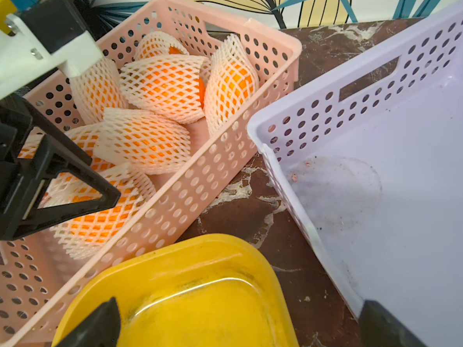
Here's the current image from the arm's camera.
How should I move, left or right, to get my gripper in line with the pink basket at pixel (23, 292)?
Left.
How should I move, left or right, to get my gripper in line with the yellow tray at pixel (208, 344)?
Left.
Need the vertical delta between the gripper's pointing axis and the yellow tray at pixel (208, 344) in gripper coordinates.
Down by 5.2 in.
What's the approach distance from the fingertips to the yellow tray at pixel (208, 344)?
2.7 in.
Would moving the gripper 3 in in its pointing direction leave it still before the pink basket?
Yes.
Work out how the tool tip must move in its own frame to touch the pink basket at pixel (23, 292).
Left by 7.6 in, down by 4.4 in and forward by 3.9 in.
